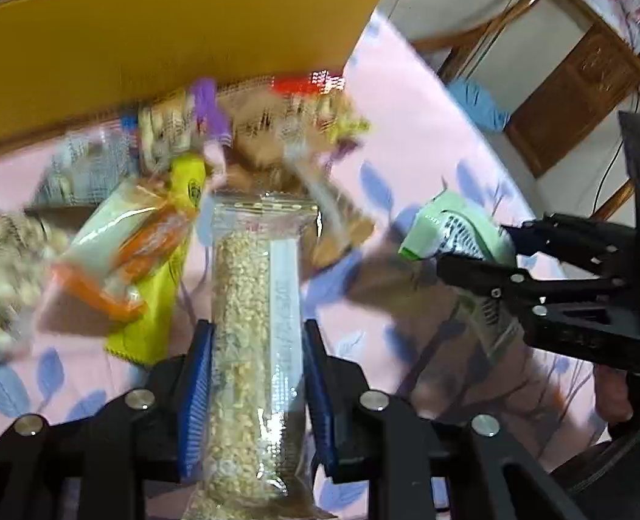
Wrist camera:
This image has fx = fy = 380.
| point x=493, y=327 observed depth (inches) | 7.8 |
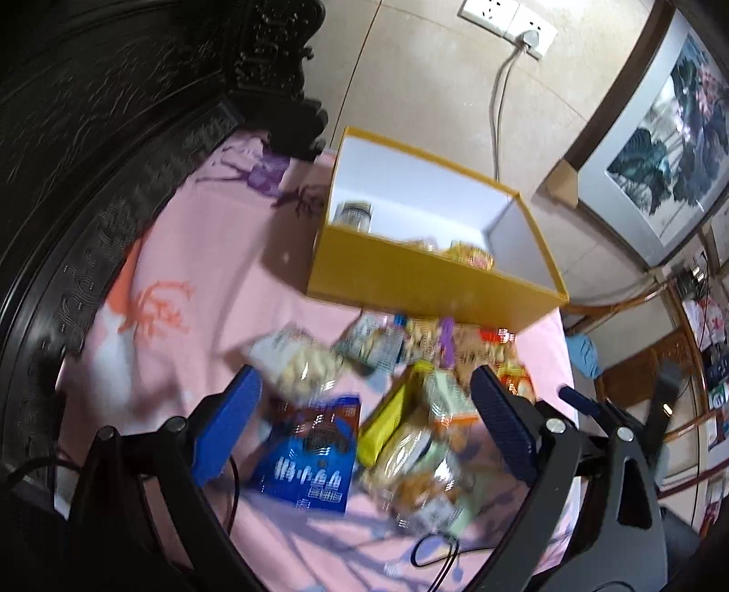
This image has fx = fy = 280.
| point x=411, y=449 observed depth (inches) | 9.3 |
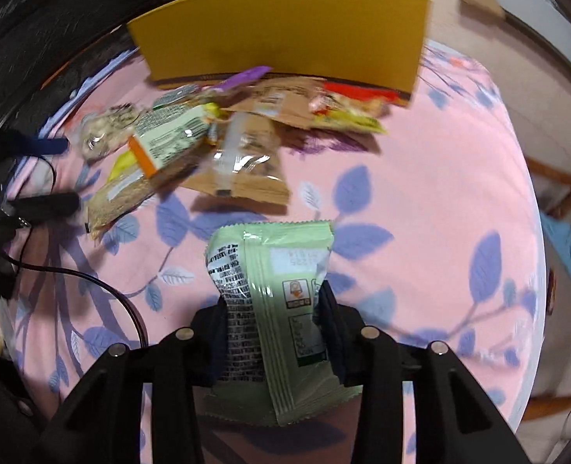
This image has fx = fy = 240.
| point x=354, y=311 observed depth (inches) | 3.6 |
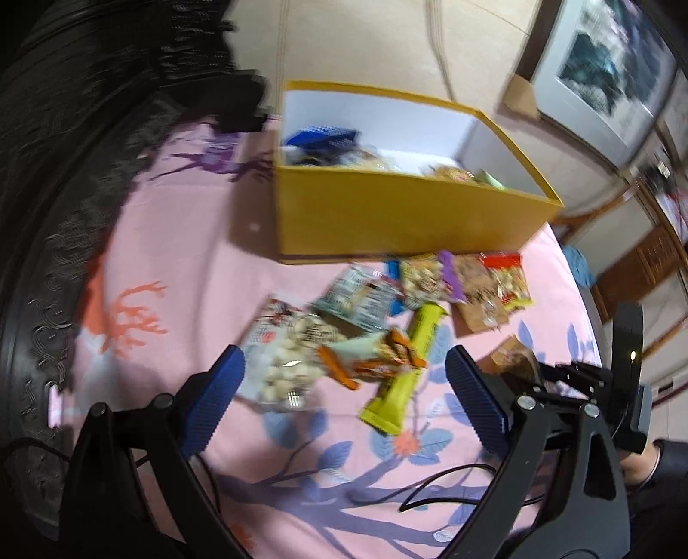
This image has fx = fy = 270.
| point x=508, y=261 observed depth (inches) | 11.7 |
